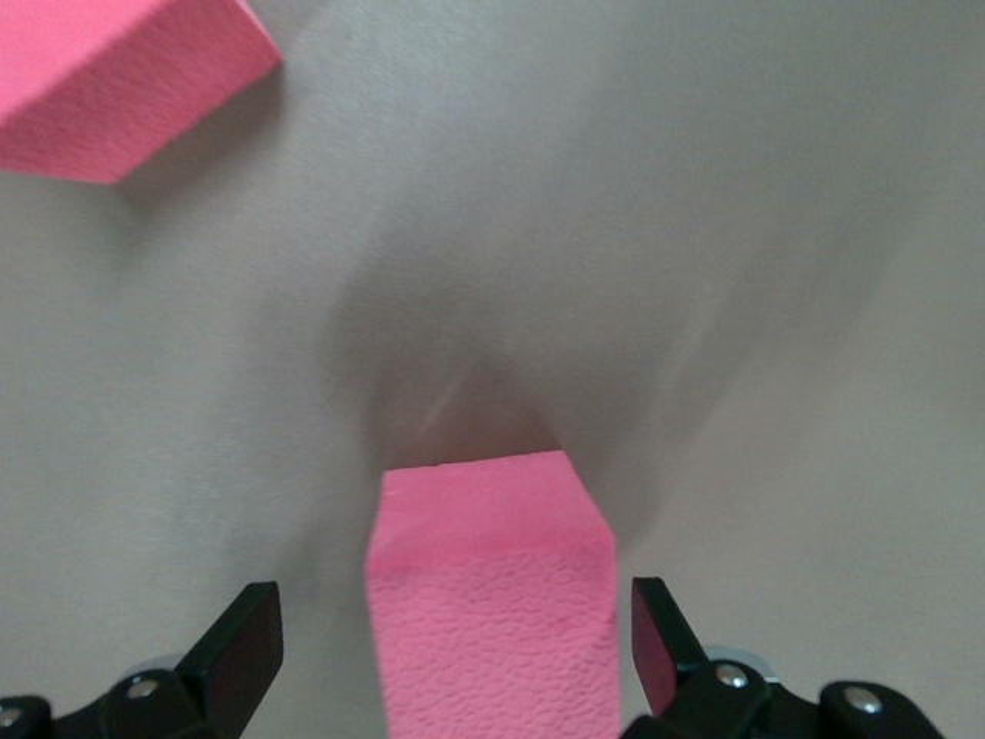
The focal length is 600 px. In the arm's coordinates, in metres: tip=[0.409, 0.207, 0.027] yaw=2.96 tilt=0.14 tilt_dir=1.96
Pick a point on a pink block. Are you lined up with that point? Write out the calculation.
Pink block: pixel (490, 565)
Where the gripper would land: (456, 588)
Error right in the picture ≈ 0.007 m
Error up in the picture ≈ 0.021 m
Picture right, in the arm's axes = (cos(yaw), sin(yaw)) = (cos(2.96), sin(2.96)) = (-0.984, 0.181)
Picture up, in the arm's axes = (-sin(yaw), cos(yaw)) = (-0.181, -0.984)
Move = error right * picture right + error up * picture up = 0.007 * (-0.984, 0.181) + 0.021 * (-0.181, -0.984) = (-0.011, -0.019) m
New position = tip + move = (0.409, 0.207) + (-0.011, -0.019) = (0.398, 0.188) m
Distance to move = sqrt((-0.011)^2 + (-0.019)^2) = 0.022 m
Lined up (within 0.02 m)? 0.022 >= 0.02, so no
